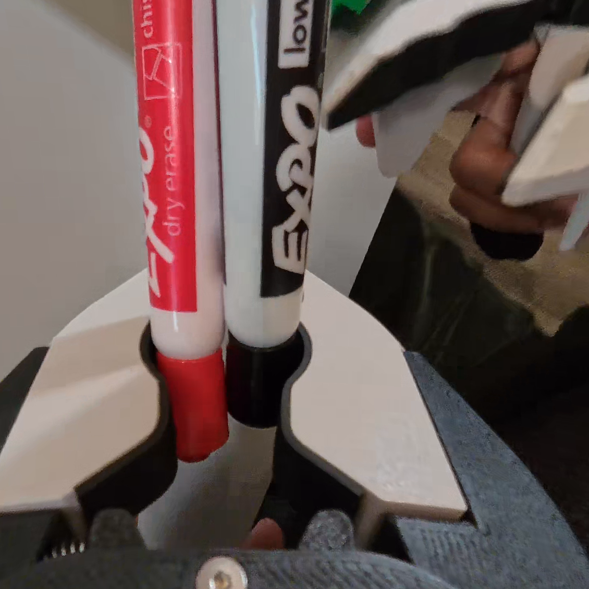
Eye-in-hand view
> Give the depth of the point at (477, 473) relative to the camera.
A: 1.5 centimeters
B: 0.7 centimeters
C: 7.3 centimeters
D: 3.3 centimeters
C
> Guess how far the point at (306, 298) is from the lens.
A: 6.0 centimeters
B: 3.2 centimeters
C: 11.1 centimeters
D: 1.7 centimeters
C
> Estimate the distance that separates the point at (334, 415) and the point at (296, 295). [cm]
2.4 centimeters.
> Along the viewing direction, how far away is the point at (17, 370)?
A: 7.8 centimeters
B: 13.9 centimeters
A
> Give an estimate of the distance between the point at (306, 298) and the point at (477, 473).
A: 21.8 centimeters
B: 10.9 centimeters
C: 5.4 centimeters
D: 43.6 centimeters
C
